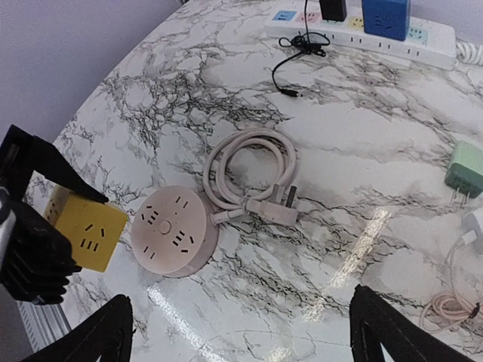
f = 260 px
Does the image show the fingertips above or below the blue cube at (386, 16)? The fingertips appear below the blue cube at (386, 16) in the image.
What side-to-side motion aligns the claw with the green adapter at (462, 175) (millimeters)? It's 213 mm to the right.
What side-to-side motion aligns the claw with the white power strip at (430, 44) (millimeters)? It's 256 mm to the right.
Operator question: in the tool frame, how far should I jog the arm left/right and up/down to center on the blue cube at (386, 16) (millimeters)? Shift 190 mm to the right and 164 mm up.
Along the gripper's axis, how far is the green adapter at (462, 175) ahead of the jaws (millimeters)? Around 101 mm to go.
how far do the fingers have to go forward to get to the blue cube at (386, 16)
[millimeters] Around 246 mm forward.
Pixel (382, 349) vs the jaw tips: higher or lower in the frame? In the frame, pixel (382, 349) appears lower than the jaw tips.
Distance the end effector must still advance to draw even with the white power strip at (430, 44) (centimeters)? 23.2 cm more.
